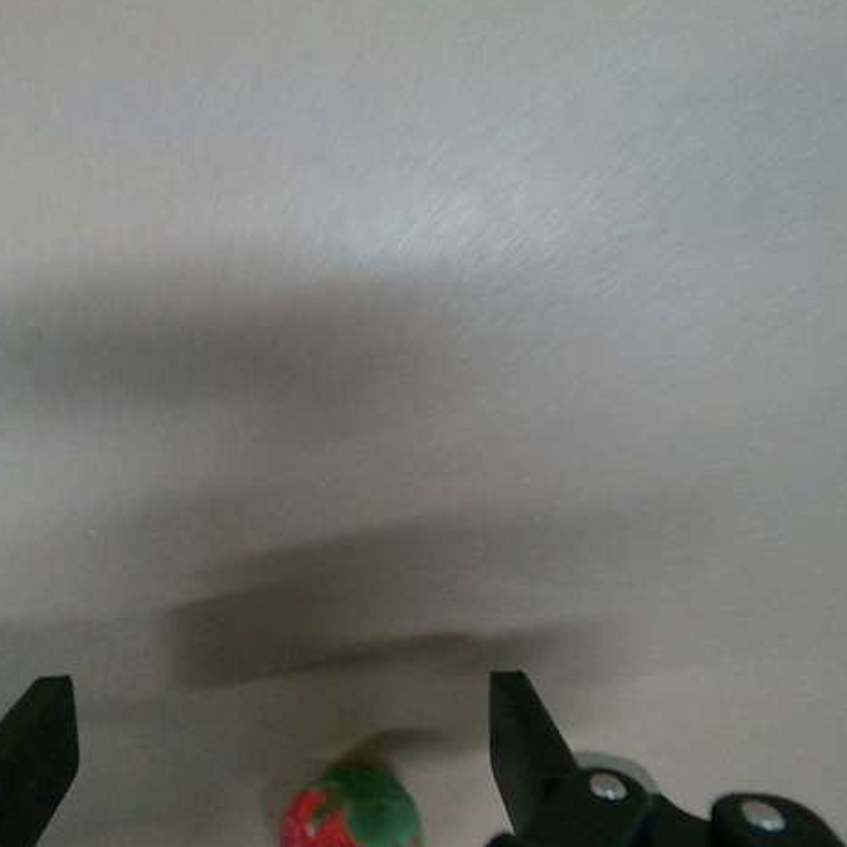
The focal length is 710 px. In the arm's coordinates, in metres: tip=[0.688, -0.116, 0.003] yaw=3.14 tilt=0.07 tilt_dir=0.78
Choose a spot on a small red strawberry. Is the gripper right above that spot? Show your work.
Small red strawberry: pixel (356, 818)
Going straight down, the gripper lands at: (285, 680)
Gap right in the picture ≈ 0.017 m
Gap up in the picture ≈ -0.024 m
Picture right, in the arm's axes = (cos(yaw), sin(yaw)) = (cos(3.14), sin(3.14)) = (-1.000, 0.002)
Picture up, in the arm's axes = (-sin(yaw), cos(yaw)) = (-0.002, -1.000)
Move = gap right × picture right + gap up × picture up = 0.017 × (-1.000, 0.002) + (-0.024) × (-0.002, -1.000) = (-0.017, 0.024) m
New position = tip + move = (0.688, -0.116) + (-0.017, 0.024) = (0.671, -0.092) m
Distance to move = √((-0.017)² + 0.024²) = 0.029 m
Lined up (within 0.02 m)? 0.029 ≥ 0.02, so no
